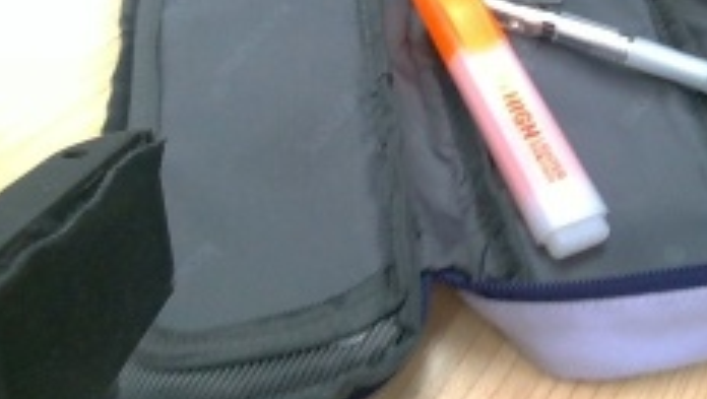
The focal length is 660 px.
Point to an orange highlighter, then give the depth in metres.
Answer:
[513,108], 0.222 metres

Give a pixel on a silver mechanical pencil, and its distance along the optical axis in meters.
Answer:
(626, 44), 0.241 meters

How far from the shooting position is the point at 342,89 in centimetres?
22.2

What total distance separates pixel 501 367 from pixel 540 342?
0.019 meters

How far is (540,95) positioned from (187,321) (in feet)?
0.491

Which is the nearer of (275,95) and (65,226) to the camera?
(65,226)

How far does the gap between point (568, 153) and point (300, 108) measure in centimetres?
9.1

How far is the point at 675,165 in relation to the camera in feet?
0.739

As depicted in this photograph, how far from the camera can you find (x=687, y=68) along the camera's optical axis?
0.762 ft

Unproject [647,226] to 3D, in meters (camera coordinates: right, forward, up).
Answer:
(0.099, 0.212, -0.009)

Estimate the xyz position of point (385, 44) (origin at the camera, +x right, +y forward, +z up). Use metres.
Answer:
(0.012, 0.230, 0.055)

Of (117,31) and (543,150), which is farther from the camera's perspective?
(117,31)

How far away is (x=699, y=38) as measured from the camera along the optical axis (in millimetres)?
252

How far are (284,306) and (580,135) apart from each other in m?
0.125

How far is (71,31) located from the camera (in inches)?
11.31

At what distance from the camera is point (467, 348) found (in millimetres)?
205

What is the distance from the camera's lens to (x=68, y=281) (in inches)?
3.04

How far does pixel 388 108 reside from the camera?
213mm
